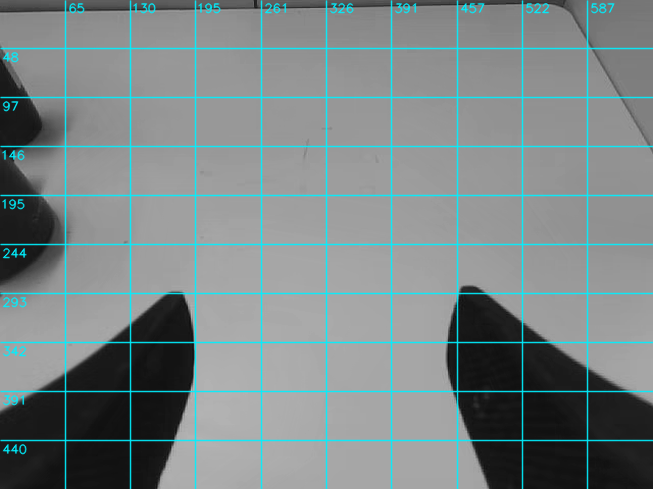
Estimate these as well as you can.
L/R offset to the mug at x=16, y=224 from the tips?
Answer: 21.5 cm to the left
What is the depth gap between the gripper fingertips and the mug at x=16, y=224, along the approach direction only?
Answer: ~23.5 cm
